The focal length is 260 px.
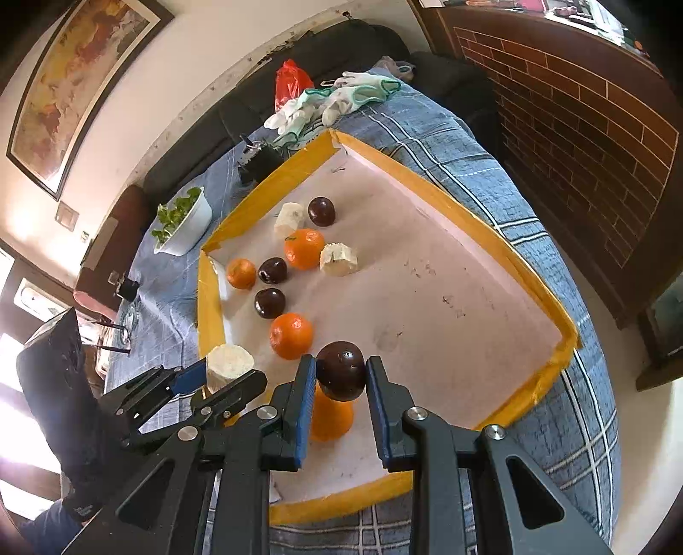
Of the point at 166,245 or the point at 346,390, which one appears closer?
the point at 346,390

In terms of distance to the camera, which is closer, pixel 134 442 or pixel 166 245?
pixel 134 442

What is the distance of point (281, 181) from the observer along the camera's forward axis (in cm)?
29.9

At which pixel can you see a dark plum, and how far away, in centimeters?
[340,369], 11.4 centimeters

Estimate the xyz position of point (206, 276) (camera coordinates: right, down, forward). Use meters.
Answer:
(-0.161, -0.023, 0.296)

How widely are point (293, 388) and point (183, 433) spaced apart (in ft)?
0.145

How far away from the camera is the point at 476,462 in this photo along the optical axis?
0.202ft

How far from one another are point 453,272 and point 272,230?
8.58 inches

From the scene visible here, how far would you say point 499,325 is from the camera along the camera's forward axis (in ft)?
0.440

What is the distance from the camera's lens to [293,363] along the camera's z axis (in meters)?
0.207

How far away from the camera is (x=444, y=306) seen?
0.159 metres

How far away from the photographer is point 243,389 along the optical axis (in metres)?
0.157

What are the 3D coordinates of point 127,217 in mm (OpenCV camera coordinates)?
(-1469, -548, 1344)

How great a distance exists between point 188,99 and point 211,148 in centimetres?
44.9

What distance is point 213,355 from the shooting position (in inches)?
6.66

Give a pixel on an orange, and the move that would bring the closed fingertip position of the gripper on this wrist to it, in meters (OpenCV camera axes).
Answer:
[331,419], offset (-0.004, 0.034, 0.010)

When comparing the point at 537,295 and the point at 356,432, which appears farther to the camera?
the point at 356,432

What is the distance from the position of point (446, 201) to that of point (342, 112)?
32.8 centimetres

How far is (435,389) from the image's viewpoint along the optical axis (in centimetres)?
14.1
